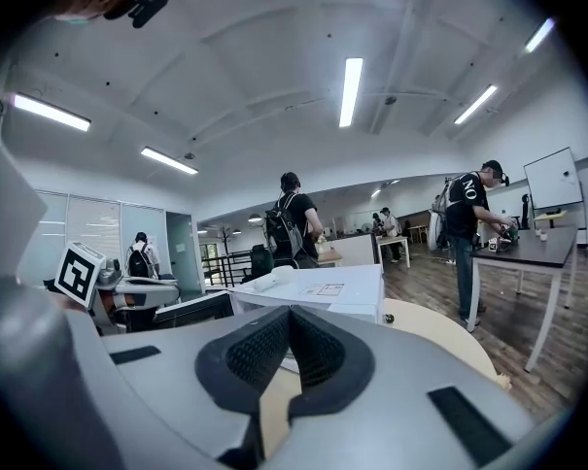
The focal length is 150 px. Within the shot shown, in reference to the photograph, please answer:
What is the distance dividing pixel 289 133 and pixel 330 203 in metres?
2.660

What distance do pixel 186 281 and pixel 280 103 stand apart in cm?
506.5

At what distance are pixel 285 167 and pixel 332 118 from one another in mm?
1633

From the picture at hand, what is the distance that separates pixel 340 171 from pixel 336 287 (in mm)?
3484

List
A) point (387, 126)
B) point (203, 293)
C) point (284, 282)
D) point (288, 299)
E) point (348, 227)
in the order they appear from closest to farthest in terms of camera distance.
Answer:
point (288, 299) → point (284, 282) → point (387, 126) → point (203, 293) → point (348, 227)

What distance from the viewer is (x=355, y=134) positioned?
10.249 feet

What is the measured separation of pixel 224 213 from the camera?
3.808m

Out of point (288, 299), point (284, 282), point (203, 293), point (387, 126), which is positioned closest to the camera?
point (288, 299)

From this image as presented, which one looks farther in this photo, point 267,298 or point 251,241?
point 251,241

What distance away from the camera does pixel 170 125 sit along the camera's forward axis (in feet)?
6.805

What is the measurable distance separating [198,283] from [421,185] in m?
8.621

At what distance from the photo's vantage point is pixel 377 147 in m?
3.058

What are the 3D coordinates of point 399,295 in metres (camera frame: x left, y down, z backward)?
(-1.711, 0.981, -1.990)

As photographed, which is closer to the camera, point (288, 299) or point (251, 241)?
point (288, 299)

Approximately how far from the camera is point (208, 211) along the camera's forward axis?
392.0 centimetres

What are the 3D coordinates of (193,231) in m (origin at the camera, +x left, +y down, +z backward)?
(2.871, -0.092, -3.718)

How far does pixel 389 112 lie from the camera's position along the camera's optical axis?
7.501 ft

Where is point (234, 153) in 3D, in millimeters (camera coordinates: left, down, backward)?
(1684, -2323, -3694)

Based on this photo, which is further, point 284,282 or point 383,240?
point 383,240

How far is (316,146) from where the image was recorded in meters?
3.303

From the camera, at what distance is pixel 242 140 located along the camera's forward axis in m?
3.233

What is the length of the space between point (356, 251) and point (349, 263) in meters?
0.302

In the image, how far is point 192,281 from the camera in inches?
141.24
